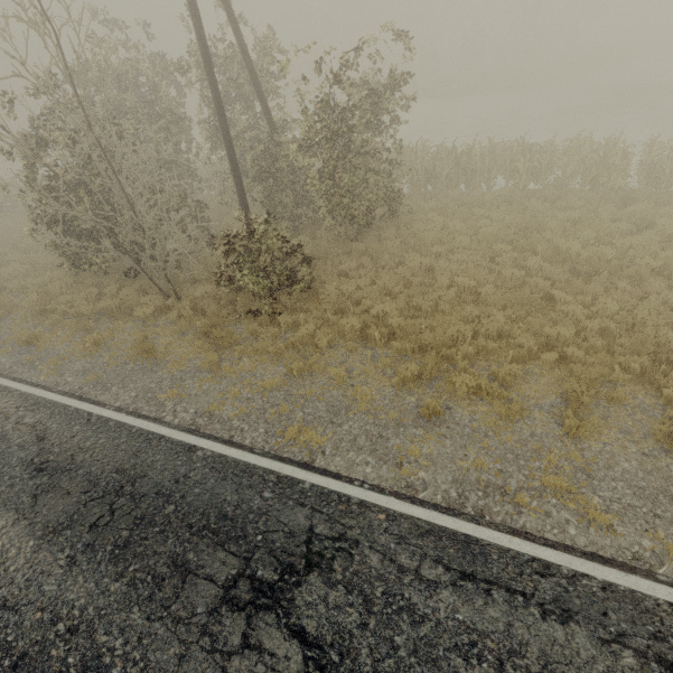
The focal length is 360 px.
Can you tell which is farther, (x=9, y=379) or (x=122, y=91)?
(x=122, y=91)

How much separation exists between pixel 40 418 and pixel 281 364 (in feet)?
17.4

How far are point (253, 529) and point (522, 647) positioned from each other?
142 inches

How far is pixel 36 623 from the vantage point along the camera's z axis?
189 inches

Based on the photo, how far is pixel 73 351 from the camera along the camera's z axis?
1007cm

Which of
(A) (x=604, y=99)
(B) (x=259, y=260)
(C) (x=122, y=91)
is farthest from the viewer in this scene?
(A) (x=604, y=99)

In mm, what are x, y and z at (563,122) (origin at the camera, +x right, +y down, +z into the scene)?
(14930, -14050, 23045)

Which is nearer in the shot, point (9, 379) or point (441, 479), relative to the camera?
point (441, 479)

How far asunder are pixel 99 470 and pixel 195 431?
1.70 meters

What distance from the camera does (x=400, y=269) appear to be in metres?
10.8

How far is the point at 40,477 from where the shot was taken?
6660 mm

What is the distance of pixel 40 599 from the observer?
5019 millimetres

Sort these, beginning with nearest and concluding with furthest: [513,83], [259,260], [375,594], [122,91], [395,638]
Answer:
1. [395,638]
2. [375,594]
3. [259,260]
4. [122,91]
5. [513,83]

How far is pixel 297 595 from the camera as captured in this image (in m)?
4.61

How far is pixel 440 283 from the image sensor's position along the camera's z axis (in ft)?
32.7

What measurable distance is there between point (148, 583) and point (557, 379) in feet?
24.8

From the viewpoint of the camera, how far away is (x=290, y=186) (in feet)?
41.4

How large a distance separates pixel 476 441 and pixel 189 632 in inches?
192

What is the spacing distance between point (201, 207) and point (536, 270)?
38.2 feet

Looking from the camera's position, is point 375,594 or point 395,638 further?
point 375,594

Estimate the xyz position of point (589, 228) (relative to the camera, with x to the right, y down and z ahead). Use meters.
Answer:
(7.74, -3.29, 10.75)

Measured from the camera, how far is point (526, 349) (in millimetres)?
7487

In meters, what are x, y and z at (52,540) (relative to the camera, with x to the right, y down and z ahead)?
(-4.39, 3.14, 5.67)
